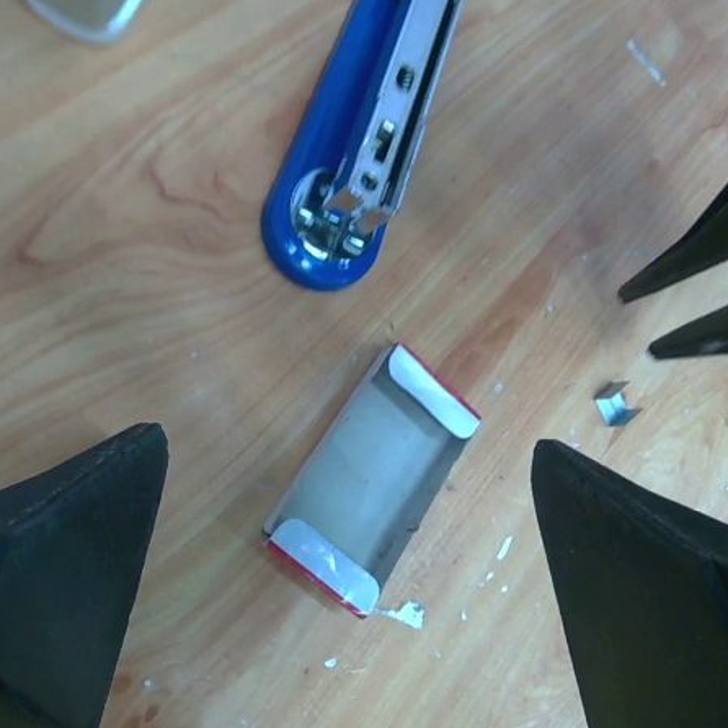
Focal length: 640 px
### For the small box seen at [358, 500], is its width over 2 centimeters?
yep

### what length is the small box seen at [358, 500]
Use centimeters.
6.9 centimeters

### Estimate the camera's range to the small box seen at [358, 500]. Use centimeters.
19.3 centimeters

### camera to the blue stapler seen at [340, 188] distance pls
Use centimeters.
16.8 centimeters

